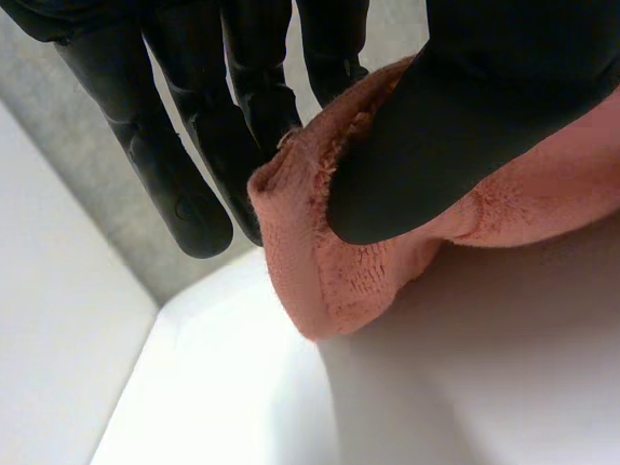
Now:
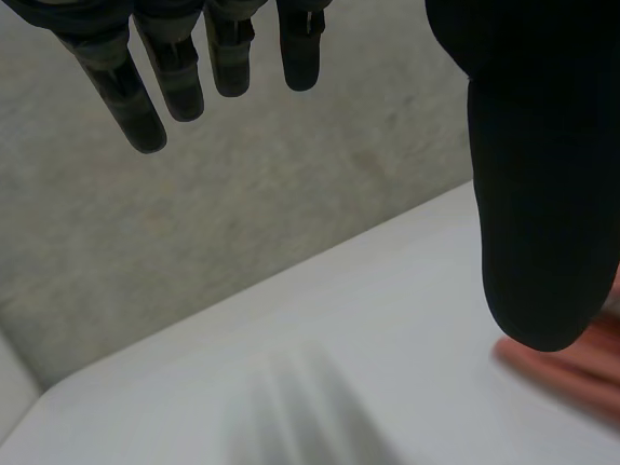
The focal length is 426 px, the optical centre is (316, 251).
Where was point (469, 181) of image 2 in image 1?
hidden
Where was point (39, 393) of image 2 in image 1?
[158, 307]
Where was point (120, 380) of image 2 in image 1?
[234, 288]
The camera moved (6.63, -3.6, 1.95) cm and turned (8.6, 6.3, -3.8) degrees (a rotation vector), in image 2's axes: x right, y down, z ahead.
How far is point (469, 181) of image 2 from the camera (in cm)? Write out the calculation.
In image 1: hidden, so can't triangulate
Depth by eye ~ 74.4 cm
